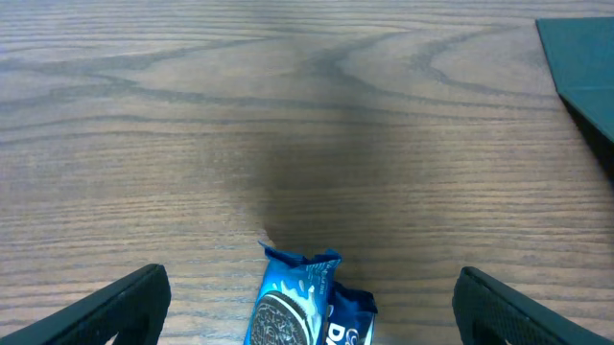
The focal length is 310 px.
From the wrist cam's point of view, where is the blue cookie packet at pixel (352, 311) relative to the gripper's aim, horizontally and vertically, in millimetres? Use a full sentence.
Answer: Getting the TCP in line with the blue cookie packet at pixel (352, 311) takes 28 millimetres right and 92 millimetres down.
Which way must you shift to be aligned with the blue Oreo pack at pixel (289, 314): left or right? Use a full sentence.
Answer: For alignment with the blue Oreo pack at pixel (289, 314), the direction of travel is left.
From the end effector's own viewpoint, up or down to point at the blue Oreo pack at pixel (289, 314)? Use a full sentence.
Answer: In the gripper's camera frame, the direction toward the blue Oreo pack at pixel (289, 314) is down.
